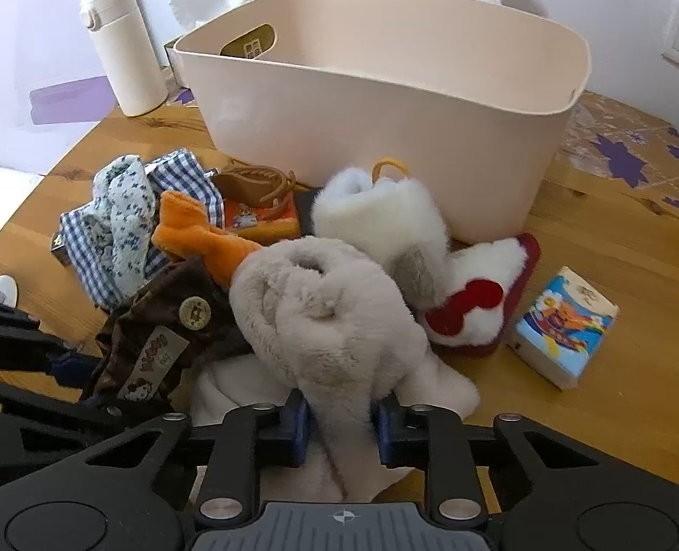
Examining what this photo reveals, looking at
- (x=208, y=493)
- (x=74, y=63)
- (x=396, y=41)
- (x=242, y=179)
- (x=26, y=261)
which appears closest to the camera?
(x=208, y=493)

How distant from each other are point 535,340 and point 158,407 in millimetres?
193

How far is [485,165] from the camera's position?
0.23 m

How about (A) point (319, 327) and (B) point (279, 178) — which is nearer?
(A) point (319, 327)

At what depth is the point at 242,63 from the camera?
233mm

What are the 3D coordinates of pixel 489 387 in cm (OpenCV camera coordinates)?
(8.1, 6.0, 20.2)

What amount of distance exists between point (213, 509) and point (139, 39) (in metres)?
0.51

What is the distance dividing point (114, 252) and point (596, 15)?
0.57 m

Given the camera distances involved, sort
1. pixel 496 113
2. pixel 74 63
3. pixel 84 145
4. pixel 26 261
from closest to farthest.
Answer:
pixel 496 113 → pixel 26 261 → pixel 84 145 → pixel 74 63

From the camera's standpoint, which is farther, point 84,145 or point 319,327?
point 84,145

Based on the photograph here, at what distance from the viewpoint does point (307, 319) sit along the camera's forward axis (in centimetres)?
11.9

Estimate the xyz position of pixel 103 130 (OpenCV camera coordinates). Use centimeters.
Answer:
(-29.8, -18.8, 42.4)

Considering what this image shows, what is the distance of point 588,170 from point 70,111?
0.80 m

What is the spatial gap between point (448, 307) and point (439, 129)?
104 mm

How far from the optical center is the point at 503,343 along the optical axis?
21.9cm

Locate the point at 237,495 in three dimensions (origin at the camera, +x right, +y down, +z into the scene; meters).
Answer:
(-0.017, 0.037, 0.059)

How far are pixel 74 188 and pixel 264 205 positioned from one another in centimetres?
26.7

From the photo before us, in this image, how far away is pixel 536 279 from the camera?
242 mm

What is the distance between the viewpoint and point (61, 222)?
21.1 cm

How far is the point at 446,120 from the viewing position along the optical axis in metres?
0.21

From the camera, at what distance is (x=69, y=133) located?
2.025ft

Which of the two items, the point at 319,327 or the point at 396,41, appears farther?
the point at 396,41

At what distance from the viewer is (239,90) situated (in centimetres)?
25.9
